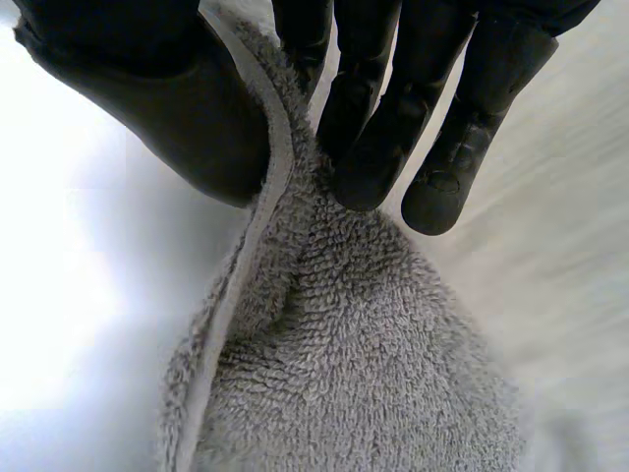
(1) Is the spot at column 446, row 253 set back farther from the camera than the spot at column 524, row 372?
Solution: Yes
(2) How much distance separates the camera from the spot at column 507, row 272? Round it.
Solution: 55cm
(3) How far does the spot at column 518, row 361 lie from the point of view of this shot? Round it.
Solution: 53cm
(4) From the spot at column 535, row 240, how far is the spot at column 476, row 260? Round it.
Solution: 8cm
(5) Any idea how far the spot at column 518, row 361 is from the spot at column 446, row 253? Round it.
Solution: 18cm
(6) Find the distance between the spot at column 501, row 319 and the spot at column 524, row 372. Round it.
Solution: 7cm
(7) the spot at column 535, row 240 further than 80cm from cam
Solution: No
